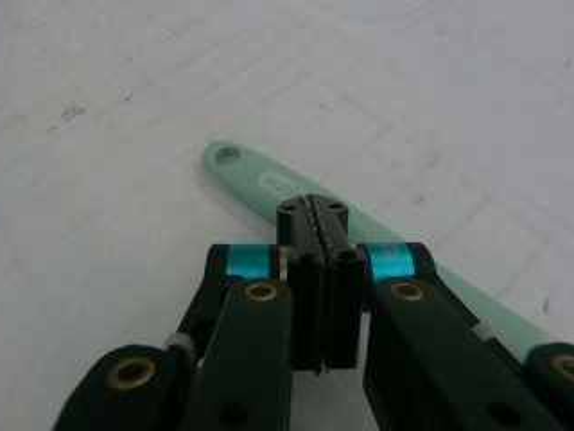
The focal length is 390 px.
[request] depth of pixel (x=506, y=74)
Give it in cm.
[reply] 14.7 cm
[request] Looking from the camera, how much further away is pixel (x=499, y=83) than pixel (x=309, y=309)? Give it in cm.
[reply] 7.0 cm
[request] From where this photo was taken, how far away is pixel (x=348, y=284)? Give it in cm.
[reply] 7.4 cm
[request] distance camera pixel (x=83, y=130)
Give it in cm.
[reply] 13.7 cm
[request] depth from camera for pixel (x=223, y=94)
Give it in cm.
[reply] 14.4 cm
[request] How far is pixel (x=131, y=90) from where the picture was taken? Give it in cm.
[reply] 14.6 cm
[request] In three-dimensional space, how far apart are pixel (x=223, y=94) and pixel (x=309, y=309)? Give it in cm.
[reply] 9.8 cm
